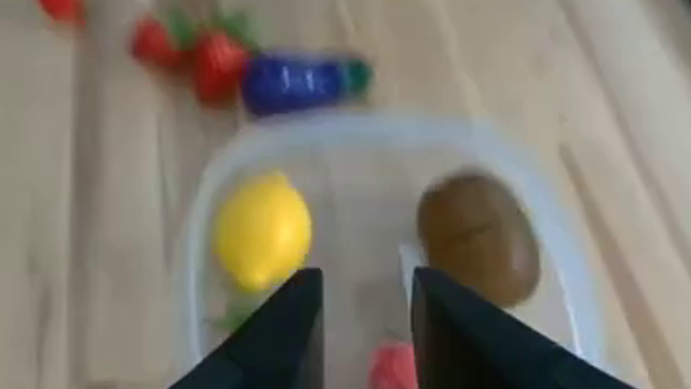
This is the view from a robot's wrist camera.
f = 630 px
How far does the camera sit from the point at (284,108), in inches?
13.4 inches.
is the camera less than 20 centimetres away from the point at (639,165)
No.
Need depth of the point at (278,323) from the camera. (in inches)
3.2 inches.
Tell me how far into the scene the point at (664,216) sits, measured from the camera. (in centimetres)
36.2 centimetres.
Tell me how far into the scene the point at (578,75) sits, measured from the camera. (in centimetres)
40.6 centimetres.
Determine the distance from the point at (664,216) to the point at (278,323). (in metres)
0.336 metres.
